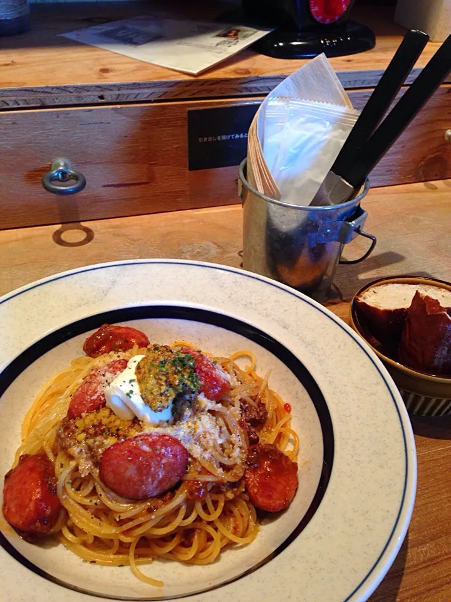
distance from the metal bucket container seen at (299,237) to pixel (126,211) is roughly 0.191 metres
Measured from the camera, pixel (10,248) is 0.580 metres away.
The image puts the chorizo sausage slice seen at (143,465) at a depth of 0.395 metres.
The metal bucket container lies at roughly 0.501 metres from the camera.
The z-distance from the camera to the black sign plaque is 0.599 metres.
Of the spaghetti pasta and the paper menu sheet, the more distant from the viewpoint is the paper menu sheet.
